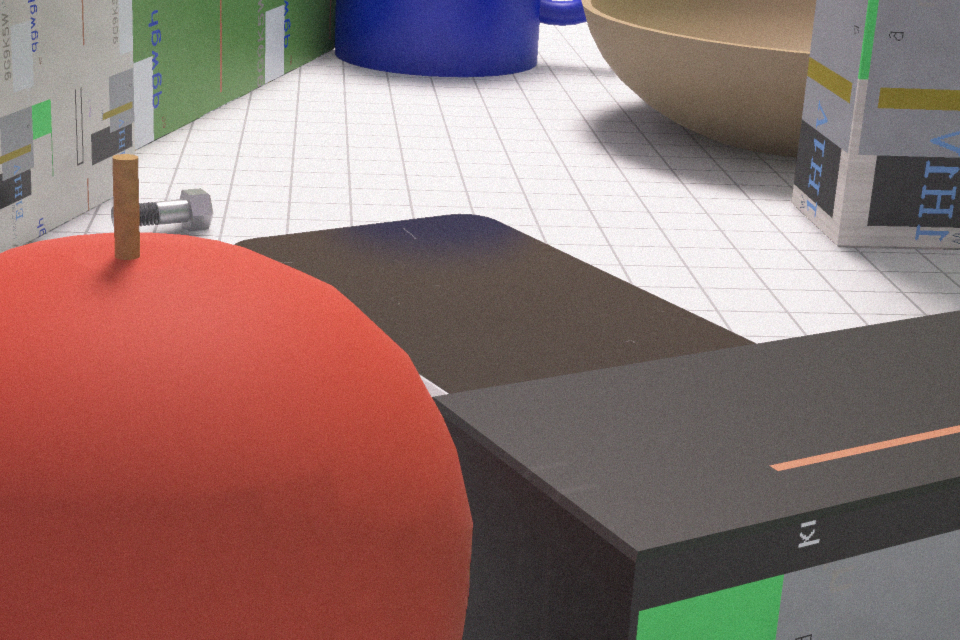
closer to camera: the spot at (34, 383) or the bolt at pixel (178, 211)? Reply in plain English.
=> I'd say the spot at (34, 383).
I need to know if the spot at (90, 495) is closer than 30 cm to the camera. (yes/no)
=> Yes.
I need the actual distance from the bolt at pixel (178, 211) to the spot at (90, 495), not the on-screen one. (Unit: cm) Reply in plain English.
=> About 26.5 cm apart.
